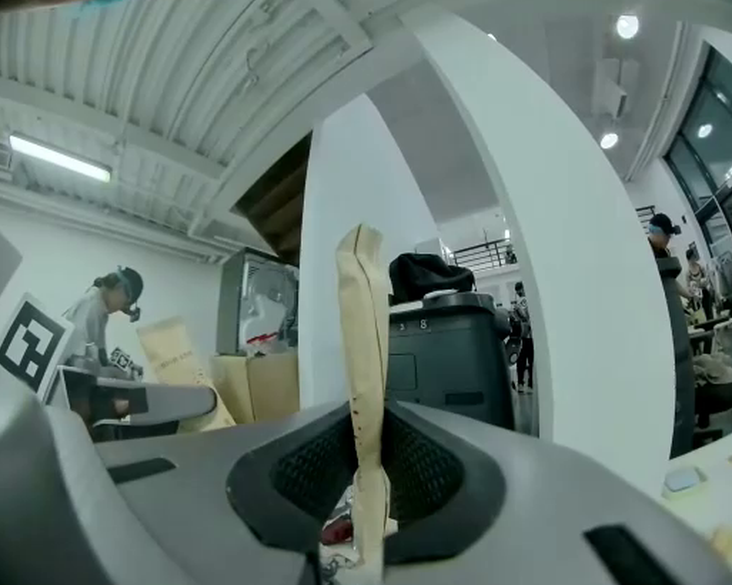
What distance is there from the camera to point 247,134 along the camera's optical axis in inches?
55.17

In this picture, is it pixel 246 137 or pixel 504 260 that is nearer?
pixel 246 137

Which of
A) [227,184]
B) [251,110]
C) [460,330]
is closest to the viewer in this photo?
[460,330]

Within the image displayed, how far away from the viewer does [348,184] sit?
1.30 metres

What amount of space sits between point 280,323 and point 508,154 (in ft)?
5.72

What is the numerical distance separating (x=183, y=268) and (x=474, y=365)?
3518 mm

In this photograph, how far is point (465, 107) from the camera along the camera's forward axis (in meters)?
0.38

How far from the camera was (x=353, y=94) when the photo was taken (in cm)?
104.0

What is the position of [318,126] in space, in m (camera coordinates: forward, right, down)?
(1.208, -0.322, -1.104)

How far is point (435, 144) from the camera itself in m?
3.55

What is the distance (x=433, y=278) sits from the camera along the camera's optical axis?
2.607 feet

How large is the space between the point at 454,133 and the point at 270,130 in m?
3.63

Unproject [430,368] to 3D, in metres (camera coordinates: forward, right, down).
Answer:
(0.644, 0.202, 0.243)

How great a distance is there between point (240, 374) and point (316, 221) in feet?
2.46

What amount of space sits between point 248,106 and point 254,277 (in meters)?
1.32

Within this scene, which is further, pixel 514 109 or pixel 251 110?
pixel 251 110

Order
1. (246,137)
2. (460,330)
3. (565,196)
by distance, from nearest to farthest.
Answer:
(565,196) < (460,330) < (246,137)

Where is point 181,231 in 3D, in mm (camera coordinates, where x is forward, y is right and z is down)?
(2251, -2377, -774)

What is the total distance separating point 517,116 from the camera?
12.05 inches

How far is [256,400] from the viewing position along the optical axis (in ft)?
2.39

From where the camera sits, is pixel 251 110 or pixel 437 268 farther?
pixel 251 110

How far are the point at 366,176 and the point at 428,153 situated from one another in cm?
314.5

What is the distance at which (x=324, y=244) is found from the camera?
1.01m
